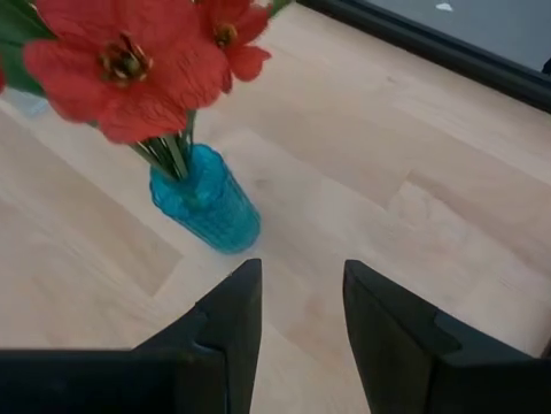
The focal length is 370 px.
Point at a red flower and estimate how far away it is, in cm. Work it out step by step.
Location: (129, 69)
Opposite edges: (30, 71), (223, 71)
Apparent span = 223 − 30 = 193 px
Actual span ≈ 3.6 cm
Distance from the camera = focal length × actual span / apparent span = 370 × 3.6 / 193 = 6.9 cm
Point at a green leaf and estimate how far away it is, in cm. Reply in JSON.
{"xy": [9, 28], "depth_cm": 9.2}
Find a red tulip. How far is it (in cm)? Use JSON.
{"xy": [234, 18], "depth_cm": 12.8}
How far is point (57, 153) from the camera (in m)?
0.408
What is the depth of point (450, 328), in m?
0.066
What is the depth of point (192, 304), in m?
0.331
